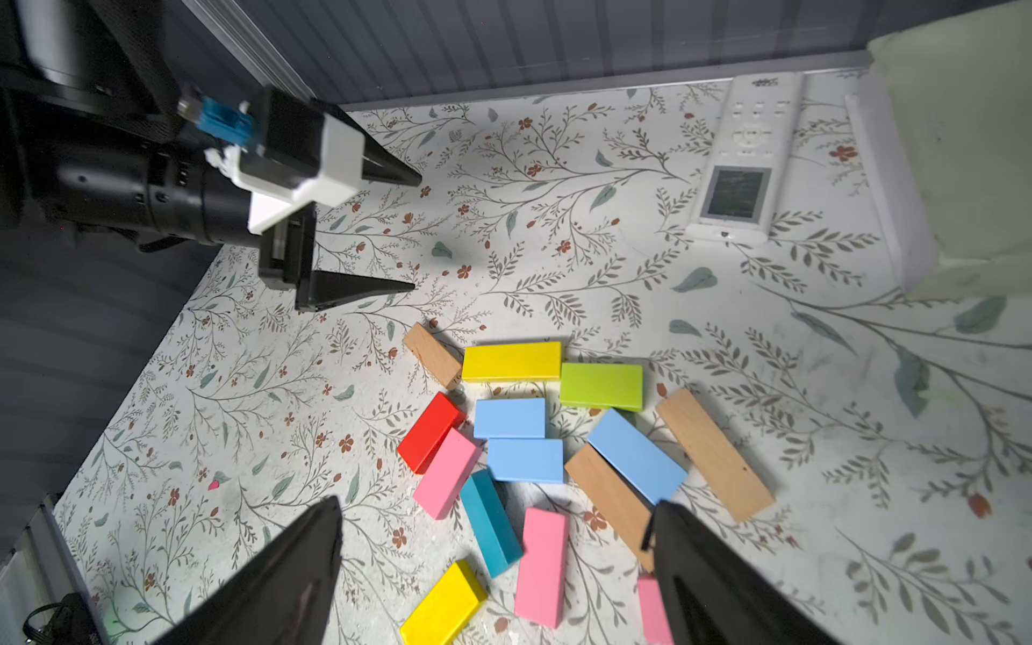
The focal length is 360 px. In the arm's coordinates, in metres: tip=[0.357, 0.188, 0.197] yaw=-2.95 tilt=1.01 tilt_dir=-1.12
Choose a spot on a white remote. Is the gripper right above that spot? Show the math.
White remote: at (736, 198)
Going straight down, the gripper lands at: (603, 527)
Offset right in the image ≈ 0.132 m
Offset up in the image ≈ 0.213 m
Image right, in the arm's axes = (cos(yaw), sin(yaw)) = (cos(-2.95), sin(-2.95)) = (-0.982, -0.190)
Image up, in the arm's axes = (-sin(yaw), cos(yaw)) = (0.190, -0.982)
Move = offset right × image right + offset up × image up = 0.132 × (-0.982, -0.190) + 0.213 × (0.190, -0.982) = (-0.089, -0.234) m
Target = tip + move = (0.357, 0.188) + (-0.089, -0.234) = (0.268, -0.046) m
Length of the move = √((-0.089)² + (-0.234)²) = 0.250 m
Lined up (within 0.02 m)? 0.250 ≥ 0.02, so no
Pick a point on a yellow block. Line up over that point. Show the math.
Yellow block: at (532, 361)
Going straight down, the gripper lands at: (603, 527)
Offset right in the image ≈ -0.043 m
Offset up in the image ≈ 0.114 m
Image right, in the arm's axes = (cos(yaw), sin(yaw)) = (cos(-2.95), sin(-2.95)) = (-0.982, -0.190)
Image up, in the arm's axes = (-sin(yaw), cos(yaw)) = (0.190, -0.982)
Move = offset right × image right + offset up × image up = -0.043 × (-0.982, -0.190) + 0.114 × (0.190, -0.982) = (0.064, -0.104) m
Target = tip + move = (0.357, 0.188) + (0.064, -0.104) = (0.421, 0.084) m
Length of the move = √(0.064² + (-0.104)²) = 0.122 m
Lined up before moving (within 0.02 m)? 0.122 ≥ 0.02, so no
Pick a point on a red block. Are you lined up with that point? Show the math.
Red block: at (442, 417)
Going straight down, the gripper lands at: (603, 527)
Offset right in the image ≈ -0.126 m
Offset up in the image ≈ 0.077 m
Image right, in the arm's axes = (cos(yaw), sin(yaw)) = (cos(-2.95), sin(-2.95)) = (-0.982, -0.190)
Image up, in the arm's axes = (-sin(yaw), cos(yaw)) = (0.190, -0.982)
Move = offset right × image right + offset up × image up = -0.126 × (-0.982, -0.190) + 0.077 × (0.190, -0.982) = (0.138, -0.052) m
Target = tip + move = (0.357, 0.188) + (0.138, -0.052) = (0.495, 0.136) m
Length of the move = √(0.138² + (-0.052)²) = 0.147 m
Lined up (within 0.02 m)? 0.147 ≥ 0.02, so no
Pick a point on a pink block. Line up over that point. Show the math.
Pink block: at (546, 527)
Going straight down, the gripper lands at: (603, 527)
Offset right in the image ≈ -0.037 m
Offset up in the image ≈ 0.000 m
Image right, in the arm's axes = (cos(yaw), sin(yaw)) = (cos(-2.95), sin(-2.95)) = (-0.982, -0.190)
Image up, in the arm's axes = (-sin(yaw), cos(yaw)) = (0.190, -0.982)
Move = offset right × image right + offset up × image up = -0.037 × (-0.982, -0.190) + 0.000 × (0.190, -0.982) = (0.036, 0.007) m
Target = tip + move = (0.357, 0.188) + (0.036, 0.007) = (0.393, 0.195) m
Length of the move = √(0.036² + 0.007²) = 0.037 m
Lined up before moving (within 0.02 m)? 0.037 ≥ 0.02, so no
